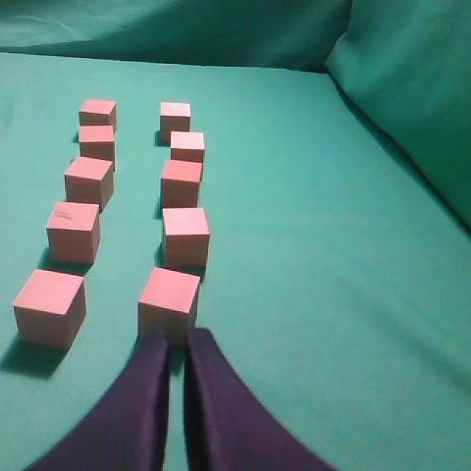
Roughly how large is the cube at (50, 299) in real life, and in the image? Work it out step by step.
Physical size ≈ 4.1 cm
Edges: (43, 343), (56, 271)
Size in the image = √((56 − 43)² + (343 − 271)²) = 73 px
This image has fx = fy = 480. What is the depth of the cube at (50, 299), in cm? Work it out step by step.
Depth = focal length × physical size ÷ size in the image = 480 × 4.1 ÷ 73 = 27.0 cm
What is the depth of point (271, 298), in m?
0.32
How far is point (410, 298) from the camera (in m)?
0.32
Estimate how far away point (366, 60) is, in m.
0.55
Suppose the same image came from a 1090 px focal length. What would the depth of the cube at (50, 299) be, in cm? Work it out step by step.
Depth = focal length × physical size ÷ size in the image = 1090 × 4.1 ÷ 73 = 61.2 cm
